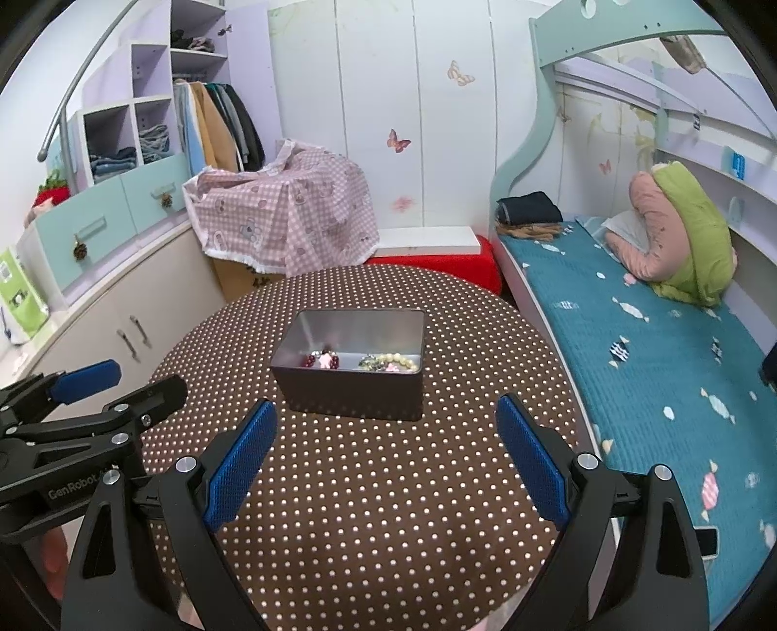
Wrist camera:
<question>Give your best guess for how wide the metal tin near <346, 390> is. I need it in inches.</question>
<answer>4.6 inches</answer>
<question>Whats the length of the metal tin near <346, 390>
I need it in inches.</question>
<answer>6.5 inches</answer>
